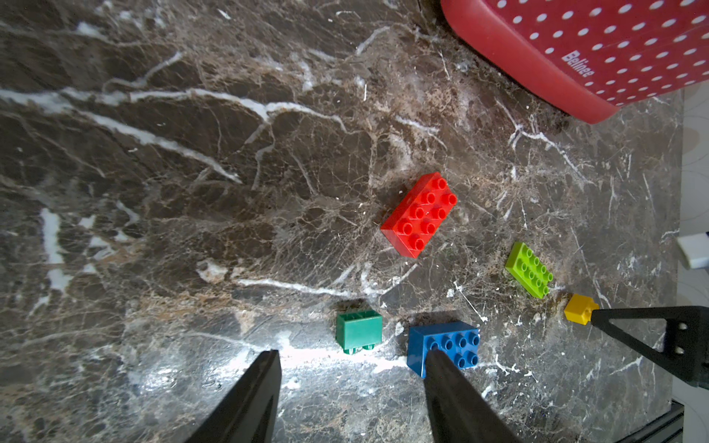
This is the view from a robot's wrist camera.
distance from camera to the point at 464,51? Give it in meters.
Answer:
0.244 meters.
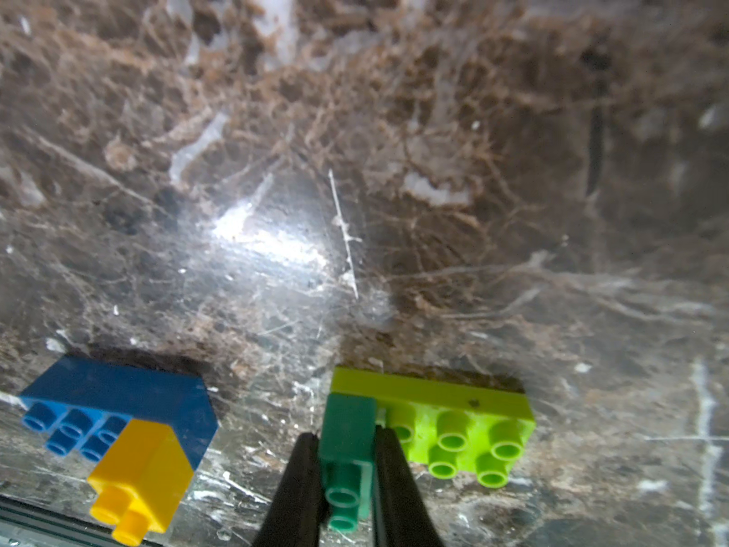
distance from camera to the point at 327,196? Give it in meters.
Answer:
0.075 meters.
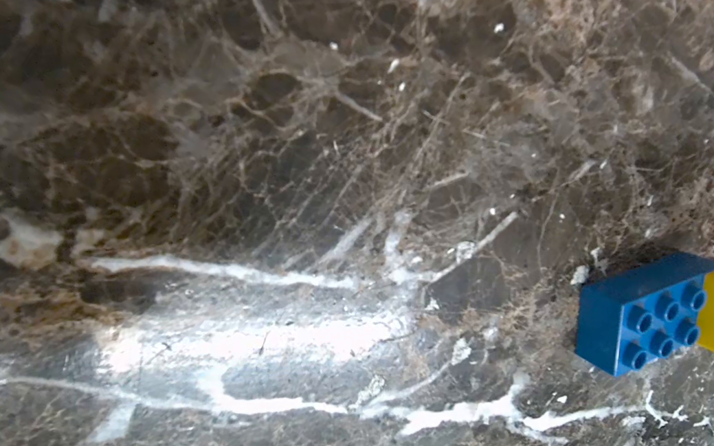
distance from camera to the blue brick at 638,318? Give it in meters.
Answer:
0.190 meters.
